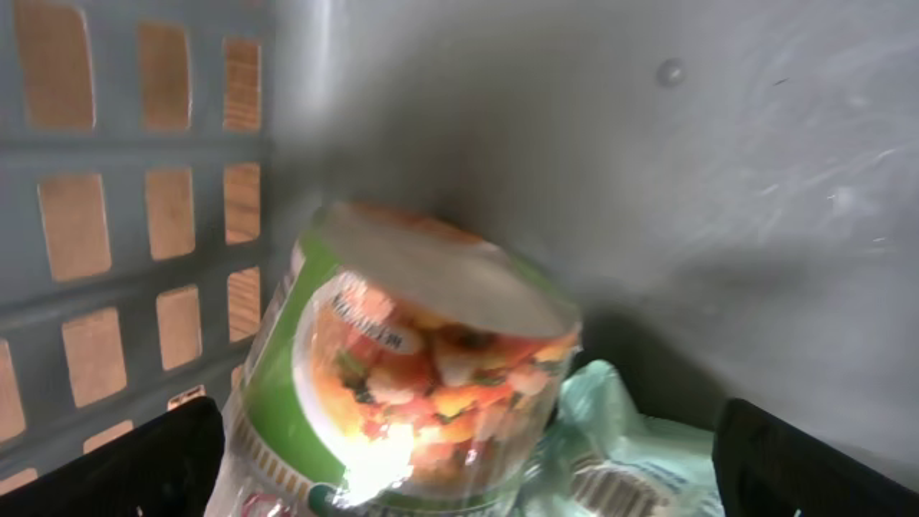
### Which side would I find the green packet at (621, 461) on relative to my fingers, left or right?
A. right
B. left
A

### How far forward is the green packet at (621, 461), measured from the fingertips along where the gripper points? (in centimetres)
1.2 centimetres

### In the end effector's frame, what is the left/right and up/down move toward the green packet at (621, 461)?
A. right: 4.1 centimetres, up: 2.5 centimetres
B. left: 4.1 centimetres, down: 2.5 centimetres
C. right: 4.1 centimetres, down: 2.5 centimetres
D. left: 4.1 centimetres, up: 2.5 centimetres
C

